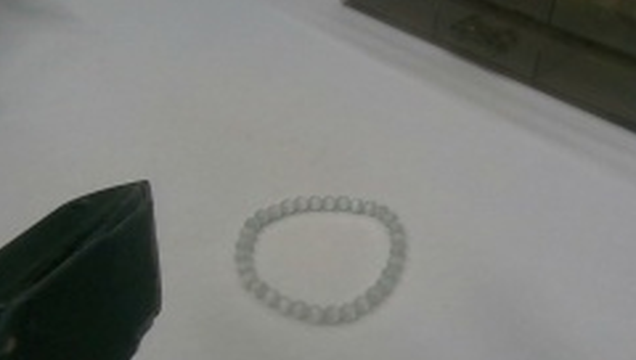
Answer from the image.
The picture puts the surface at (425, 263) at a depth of 0.215m.
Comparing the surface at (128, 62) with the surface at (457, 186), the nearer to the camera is the surface at (457, 186).
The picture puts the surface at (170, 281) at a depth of 0.214m.
